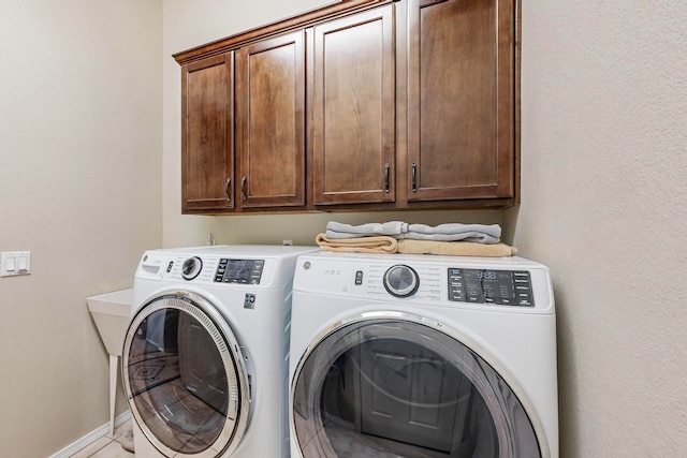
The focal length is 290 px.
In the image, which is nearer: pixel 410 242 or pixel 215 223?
pixel 410 242

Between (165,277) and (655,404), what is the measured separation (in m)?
1.42

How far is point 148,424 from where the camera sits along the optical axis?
1176 millimetres

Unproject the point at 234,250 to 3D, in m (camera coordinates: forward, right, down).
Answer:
(1.38, -0.51, 0.10)

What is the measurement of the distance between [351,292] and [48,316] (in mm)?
1795

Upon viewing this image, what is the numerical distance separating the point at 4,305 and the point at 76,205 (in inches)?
23.2

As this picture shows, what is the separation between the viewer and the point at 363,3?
1345 millimetres

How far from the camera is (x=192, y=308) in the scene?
3.53ft

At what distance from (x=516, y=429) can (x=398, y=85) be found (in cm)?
127

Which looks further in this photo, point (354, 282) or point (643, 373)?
point (354, 282)

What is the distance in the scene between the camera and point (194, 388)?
1.14 metres

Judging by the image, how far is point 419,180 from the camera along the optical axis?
1.28 m

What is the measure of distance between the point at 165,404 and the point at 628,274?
1.53 m

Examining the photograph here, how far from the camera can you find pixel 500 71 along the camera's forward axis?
1.15m

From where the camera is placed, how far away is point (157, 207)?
2.24m

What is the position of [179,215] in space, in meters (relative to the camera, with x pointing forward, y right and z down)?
(2.25, -1.25, -0.11)

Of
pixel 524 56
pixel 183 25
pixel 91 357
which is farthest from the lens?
pixel 183 25

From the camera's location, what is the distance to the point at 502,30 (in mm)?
1146

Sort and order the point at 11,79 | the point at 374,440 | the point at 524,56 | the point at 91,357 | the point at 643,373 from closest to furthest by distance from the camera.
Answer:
the point at 643,373
the point at 374,440
the point at 524,56
the point at 11,79
the point at 91,357

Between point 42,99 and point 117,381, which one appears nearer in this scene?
point 42,99

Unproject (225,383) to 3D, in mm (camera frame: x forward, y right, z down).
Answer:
(1045, -417, 549)

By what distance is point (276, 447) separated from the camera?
3.32 feet

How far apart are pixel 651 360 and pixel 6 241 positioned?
7.65 feet
